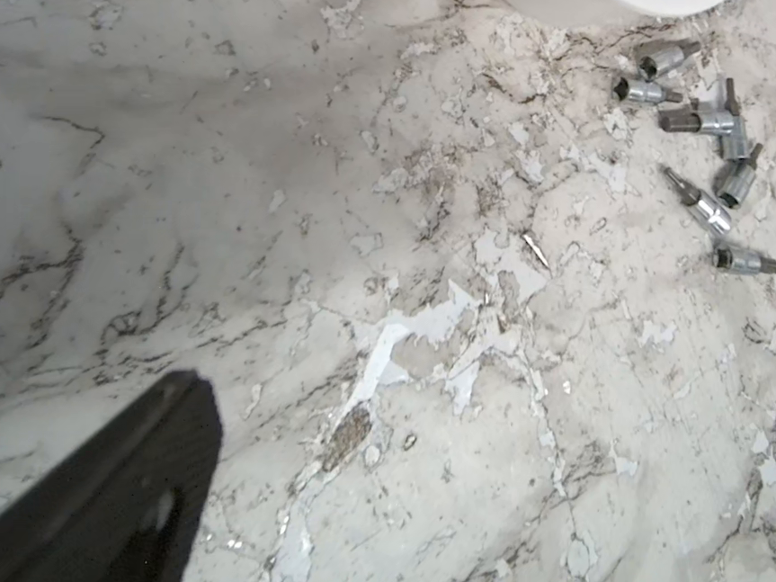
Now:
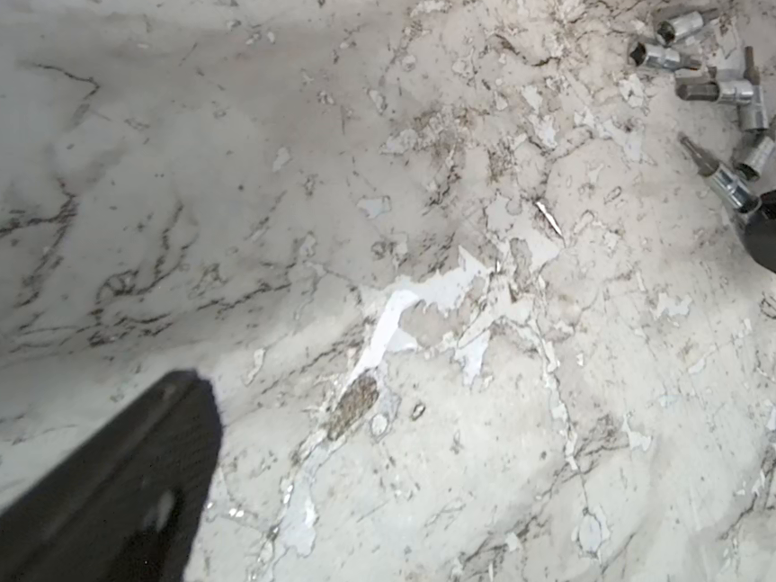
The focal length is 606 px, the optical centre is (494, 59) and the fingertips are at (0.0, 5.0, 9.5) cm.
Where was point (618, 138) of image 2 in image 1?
[602, 170]
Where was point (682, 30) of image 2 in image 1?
[664, 64]
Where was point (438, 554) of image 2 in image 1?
[430, 581]
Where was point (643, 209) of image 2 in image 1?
[628, 239]
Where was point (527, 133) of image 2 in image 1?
[514, 168]
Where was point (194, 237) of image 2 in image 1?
[194, 278]
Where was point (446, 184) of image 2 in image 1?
[436, 220]
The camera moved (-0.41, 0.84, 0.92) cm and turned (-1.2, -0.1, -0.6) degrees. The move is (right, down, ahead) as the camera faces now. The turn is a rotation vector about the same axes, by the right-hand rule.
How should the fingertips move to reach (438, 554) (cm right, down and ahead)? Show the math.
Match in image 1: (430, 581)
Lens distortion: small
Without the rotation = (430, 581) rotated by (1.2, 0.1, 0.6) degrees = (427, 559)
Parallax in x = 427 - 438 = -11 px
Pixels from centre = 427 - 494 = -67 px
Depth = (focal length * move right - pixels from centre * move ahead) / parallax = (606 * (-0.41) - (-67) * 0.92) / (-11) = (-248.46 - (-61.64)) / (-11) = -186.82 / (-11) = 17.0 cm
Right of the camera ~ -1.6 cm
Down from the camera ~ 13.0 cm
From the fingertips = (right, down, depth) - fingertips = (-1.6, 13.0, 17.0) - (0.0, 5.0, 9.5) = (-1.6, 8.0, 7.5) cm
If I closed now, would that point be between the fingertips? no
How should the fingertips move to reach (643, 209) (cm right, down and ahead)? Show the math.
Match in image 1: (628, 239)
Lens distortion: small, but non-square pixels can throw off triangulation
Depth ~ 22.6 cm
Right of the camera ~ 5.5 cm
Down from the camera ~ 5.2 cm
From the fingertips = (right, down, depth) - fingertips = (5.5, 5.2, 22.6) - (0.0, 5.0, 9.5) = (5.5, 0.2, 13.1) cm
If I closed now, would that point be between the fingertips? no
